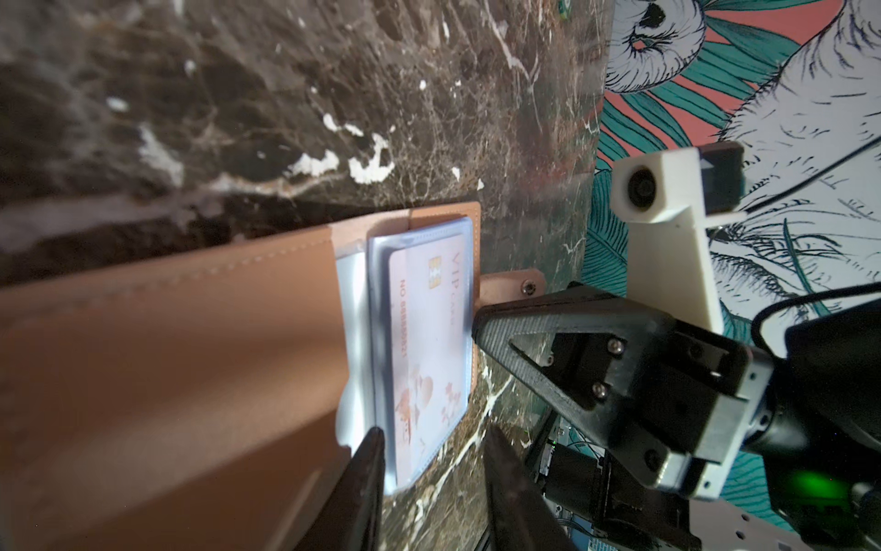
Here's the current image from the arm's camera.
Question: Is the credit card located at (x=429, y=334) beyond where the jaws end up after a 8.1 cm advance along their pointing direction?
A: No
B: Yes
Answer: A

Question: State the up/down offset of the credit card located at (x=429, y=334) from the gripper's pointing line in the gripper's own frame.
Answer: 0.8 cm up

